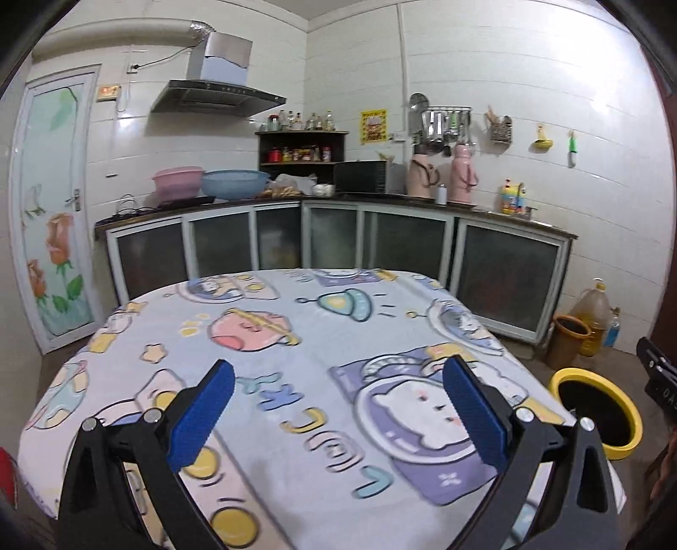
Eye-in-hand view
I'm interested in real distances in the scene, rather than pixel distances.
**Question:** Checking: how far is point (171, 252) from point (524, 305)? Round it. Write numbers in words.
**Answer:** One hundred ninety-four centimetres

**Question:** Checking: how far is point (463, 248) from point (304, 68)? Round it. Write numbers in words.
**Answer:** Two hundred fifty-three centimetres

**Question:** Checking: how far is point (268, 426) from point (361, 501)? Round it. Write numbers in words.
**Answer:** Fourteen centimetres

**Question:** Report the depth value at point (463, 248). Round it. Write numbers in words.
**Answer:** One hundred twenty-eight centimetres

**Question:** What is the depth value of point (449, 179)? Round it. Write numbers in words.
**Answer:** One hundred sixty-one centimetres

**Question:** From the camera's point of view, is point (171, 252) more than 200 centimetres away? (Y/N)
**Answer:** N

**Question:** How far is point (524, 305) from where the picture was taken? Round it. Write numbers in words.
**Answer:** One hundred fourteen centimetres

